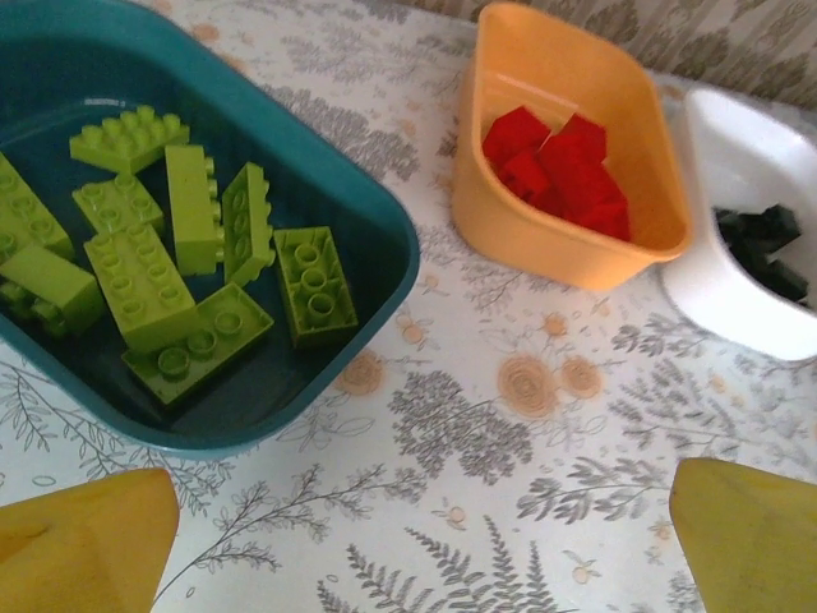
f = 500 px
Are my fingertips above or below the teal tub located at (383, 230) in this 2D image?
Below.
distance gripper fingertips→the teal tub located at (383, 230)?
Around 18.5cm.
